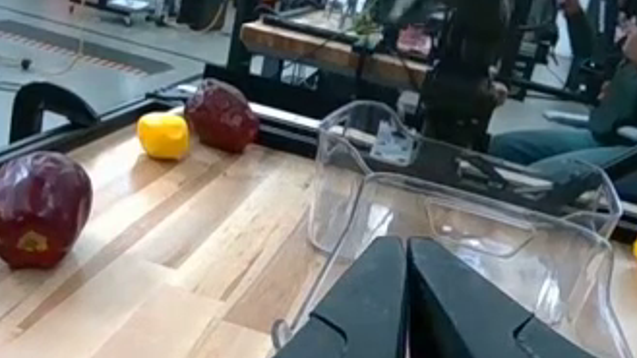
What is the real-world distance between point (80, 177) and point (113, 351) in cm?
14.5

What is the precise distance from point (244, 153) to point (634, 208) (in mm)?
503

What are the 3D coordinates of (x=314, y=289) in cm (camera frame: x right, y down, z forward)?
(-0.2, 8.5, 48.8)

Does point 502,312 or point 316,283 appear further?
point 316,283

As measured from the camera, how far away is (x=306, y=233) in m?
0.578

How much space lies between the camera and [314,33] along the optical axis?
189.7 centimetres

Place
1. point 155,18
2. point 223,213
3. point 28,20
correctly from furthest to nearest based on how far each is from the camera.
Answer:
point 155,18
point 28,20
point 223,213

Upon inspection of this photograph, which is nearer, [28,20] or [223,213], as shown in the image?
[223,213]

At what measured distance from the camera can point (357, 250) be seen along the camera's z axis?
565 millimetres

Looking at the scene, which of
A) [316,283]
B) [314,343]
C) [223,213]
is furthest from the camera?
[223,213]

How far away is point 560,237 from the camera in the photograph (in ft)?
2.086

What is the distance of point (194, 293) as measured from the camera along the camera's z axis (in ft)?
1.471

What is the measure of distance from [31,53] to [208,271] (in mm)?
4144

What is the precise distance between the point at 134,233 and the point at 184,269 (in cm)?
6.4

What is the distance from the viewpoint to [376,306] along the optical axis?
0.256 feet

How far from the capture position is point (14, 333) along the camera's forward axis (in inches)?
14.64

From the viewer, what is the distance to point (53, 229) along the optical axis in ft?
1.395

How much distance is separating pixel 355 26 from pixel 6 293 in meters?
1.759

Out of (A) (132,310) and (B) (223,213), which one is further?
(B) (223,213)

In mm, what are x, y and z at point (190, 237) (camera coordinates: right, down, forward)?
(-104, 48, 525)

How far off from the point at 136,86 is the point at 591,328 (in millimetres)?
3723

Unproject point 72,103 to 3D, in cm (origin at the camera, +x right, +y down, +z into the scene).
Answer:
(-25.5, -7.9, 66.3)

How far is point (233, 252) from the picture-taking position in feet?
1.701
